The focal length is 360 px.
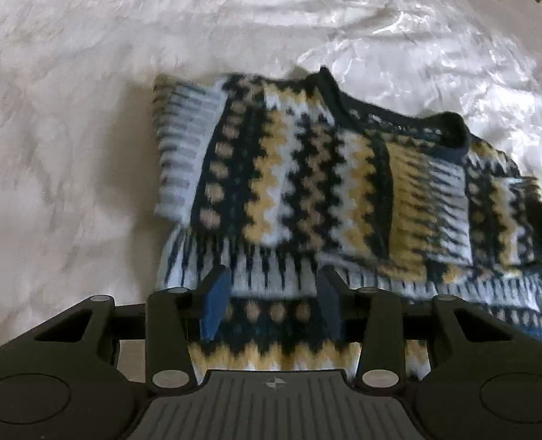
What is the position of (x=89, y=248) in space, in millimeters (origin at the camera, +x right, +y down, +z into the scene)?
(-118, 20, 208)

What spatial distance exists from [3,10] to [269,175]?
39.9 cm

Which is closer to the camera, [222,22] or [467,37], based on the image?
[222,22]

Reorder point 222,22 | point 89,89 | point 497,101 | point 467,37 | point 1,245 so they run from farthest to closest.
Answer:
point 467,37 → point 497,101 → point 222,22 → point 89,89 → point 1,245

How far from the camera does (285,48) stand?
353 mm

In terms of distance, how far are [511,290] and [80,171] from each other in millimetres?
372

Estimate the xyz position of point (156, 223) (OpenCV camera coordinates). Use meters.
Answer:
(-0.076, 0.003, 0.227)

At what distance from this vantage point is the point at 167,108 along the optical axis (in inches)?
9.76

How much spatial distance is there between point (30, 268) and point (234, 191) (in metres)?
0.152

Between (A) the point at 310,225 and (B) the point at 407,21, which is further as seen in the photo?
(B) the point at 407,21

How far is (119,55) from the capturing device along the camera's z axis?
0.948 ft

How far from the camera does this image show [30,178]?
0.211 meters

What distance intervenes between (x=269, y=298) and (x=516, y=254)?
23.9cm

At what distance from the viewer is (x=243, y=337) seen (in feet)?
0.671

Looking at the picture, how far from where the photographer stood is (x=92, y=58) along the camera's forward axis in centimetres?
27.9

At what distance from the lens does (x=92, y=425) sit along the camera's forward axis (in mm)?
47

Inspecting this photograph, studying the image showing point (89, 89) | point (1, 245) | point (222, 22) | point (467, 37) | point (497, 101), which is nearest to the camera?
point (1, 245)

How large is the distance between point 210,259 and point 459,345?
0.576ft

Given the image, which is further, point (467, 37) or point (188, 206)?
point (467, 37)

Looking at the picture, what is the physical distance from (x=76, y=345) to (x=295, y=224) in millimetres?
191

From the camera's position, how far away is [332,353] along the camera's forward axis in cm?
21.1

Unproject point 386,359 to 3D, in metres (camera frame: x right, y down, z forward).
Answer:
(0.024, 0.030, 0.067)

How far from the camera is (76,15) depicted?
306 mm
